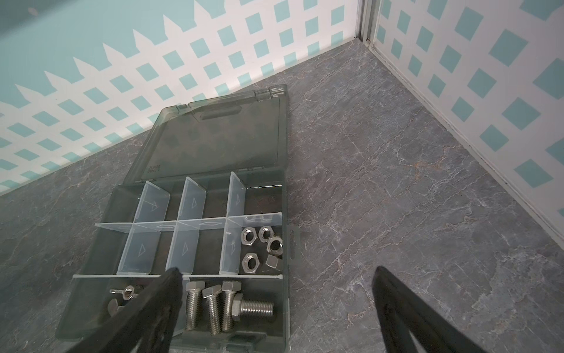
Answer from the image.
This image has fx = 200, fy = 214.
In the photo, compared with the silver nut at pixel (275, 240), is the lid at pixel (222, 134) down or up?
Up.
Will moving the gripper forward by 30 cm overshoot the silver nut at pixel (275, 240) at the fingertips? True or false?
True.
Which lateral side of the fingertips, as seen in the photo, is the lid at pixel (222, 134) on?
Left.
